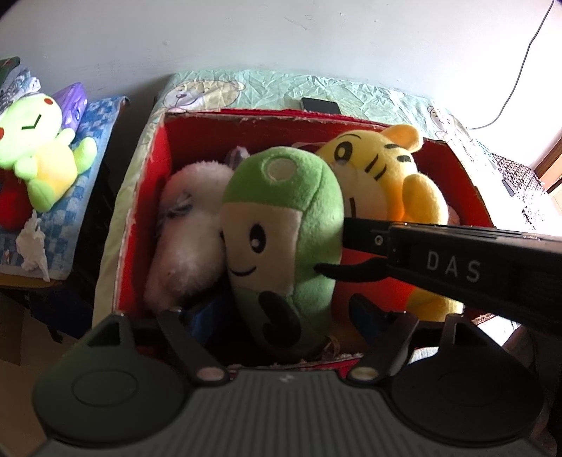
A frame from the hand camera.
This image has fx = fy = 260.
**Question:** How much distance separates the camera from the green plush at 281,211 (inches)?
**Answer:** 4.8 in, roughly.

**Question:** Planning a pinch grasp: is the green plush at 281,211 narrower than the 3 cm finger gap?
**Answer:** No

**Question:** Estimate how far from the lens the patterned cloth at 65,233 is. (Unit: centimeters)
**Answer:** Roughly 25.0 cm.

